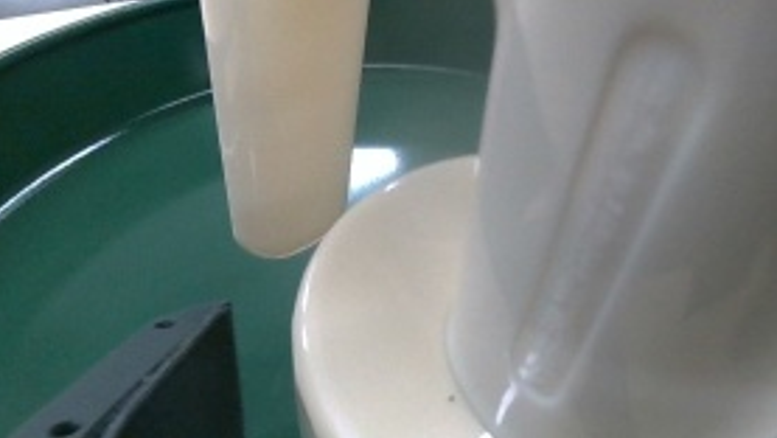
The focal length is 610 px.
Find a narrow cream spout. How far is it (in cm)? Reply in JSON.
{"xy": [284, 1], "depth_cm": 8.2}
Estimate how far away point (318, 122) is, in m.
0.100
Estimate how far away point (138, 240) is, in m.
0.215
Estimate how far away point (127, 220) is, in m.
0.221
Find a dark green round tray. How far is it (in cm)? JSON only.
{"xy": [35, 226], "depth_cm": 21.5}
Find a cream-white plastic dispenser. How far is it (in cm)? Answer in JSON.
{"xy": [601, 313], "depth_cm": 3.8}
